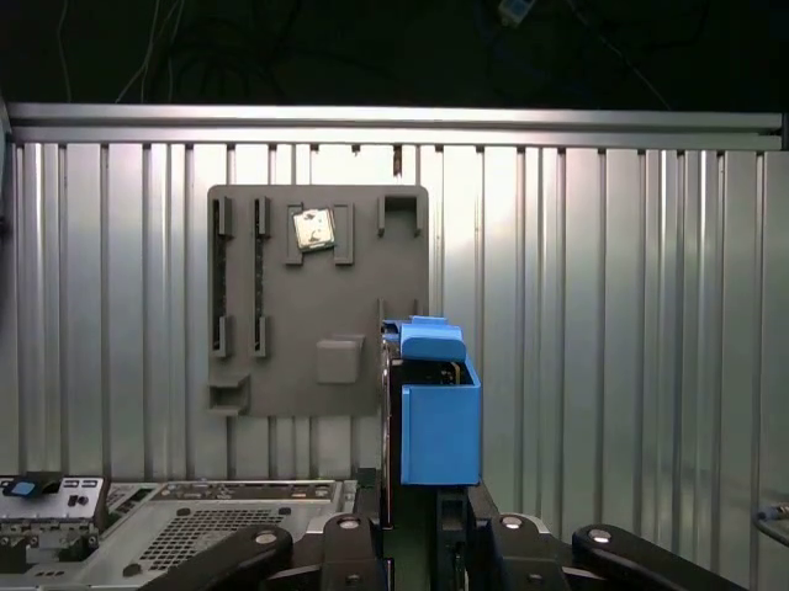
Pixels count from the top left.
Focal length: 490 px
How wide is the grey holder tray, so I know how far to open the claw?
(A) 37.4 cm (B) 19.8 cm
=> B
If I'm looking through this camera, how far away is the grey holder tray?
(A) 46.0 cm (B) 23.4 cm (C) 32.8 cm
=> A
